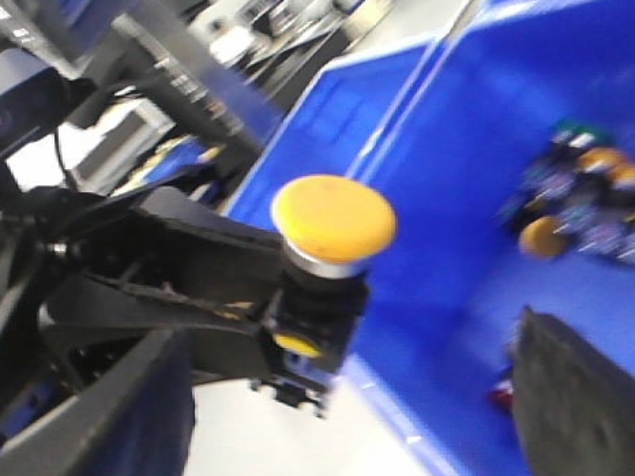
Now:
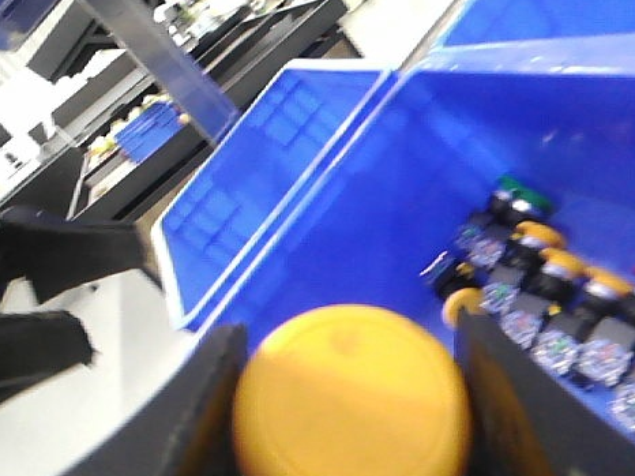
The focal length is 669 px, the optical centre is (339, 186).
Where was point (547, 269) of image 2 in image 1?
[618, 185]
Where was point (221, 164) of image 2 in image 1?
[274, 163]
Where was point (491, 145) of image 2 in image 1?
[545, 91]
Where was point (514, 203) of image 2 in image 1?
[574, 141]
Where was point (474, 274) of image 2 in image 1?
[546, 207]
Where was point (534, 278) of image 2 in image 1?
[608, 195]
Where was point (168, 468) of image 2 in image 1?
on the gripper
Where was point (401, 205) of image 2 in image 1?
[467, 155]
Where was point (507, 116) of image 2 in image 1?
[564, 53]
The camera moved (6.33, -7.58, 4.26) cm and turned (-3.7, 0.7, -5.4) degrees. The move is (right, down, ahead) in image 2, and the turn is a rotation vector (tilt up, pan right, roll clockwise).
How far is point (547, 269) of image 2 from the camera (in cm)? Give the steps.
In image 1: (618, 185)
Lens distortion: small
With the camera's turn undone = (618, 185) rotated by (3.7, -0.7, 5.4) degrees = (610, 168)
Parallax in y = 168 - 269 = -101 px
Pixels from centre = 168 - 186 = -18 px
Depth = (focal length × move down - pixels from centre × move ahead) / parallax = (669 × (-7.58) - (-18) × 4.26) / (-101) = (-5071.02 - (-76.68)) / (-101) = -4994.34 / (-101) = 49.4 cm
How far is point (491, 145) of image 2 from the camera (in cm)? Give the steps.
In image 1: (545, 91)
Lens distortion: small
With the camera's turn undone = (545, 91) rotated by (3.7, -0.7, 5.4) degrees = (548, 67)
Parallax in y = 67 - 145 = -78 px
Pixels from centre = 67 - 186 = -119 px
Depth = (focal length × move down - pixels from centre × move ahead) / parallax = (669 × (-7.58) - (-119) × 4.26) / (-78) = (-5071.02 - (-506.94)) / (-78) = -4564.08 / (-78) = 58.5 cm
